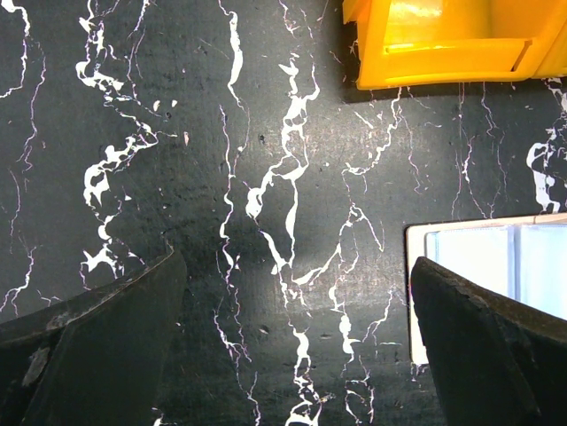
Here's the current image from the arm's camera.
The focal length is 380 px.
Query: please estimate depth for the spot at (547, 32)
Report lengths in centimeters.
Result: roughly 22.1 centimeters
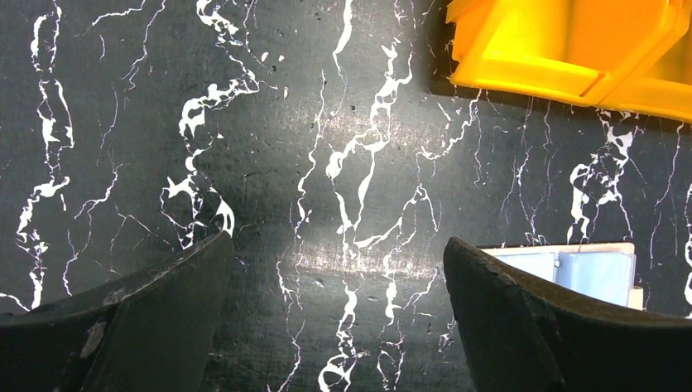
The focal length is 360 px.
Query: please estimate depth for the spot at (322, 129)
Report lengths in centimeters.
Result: roughly 26.7 centimeters
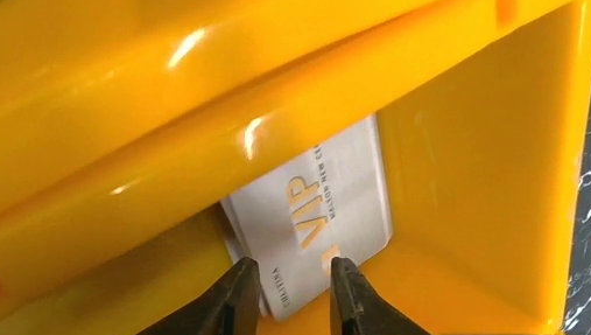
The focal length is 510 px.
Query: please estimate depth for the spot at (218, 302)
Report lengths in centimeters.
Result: roughly 10.4 centimeters
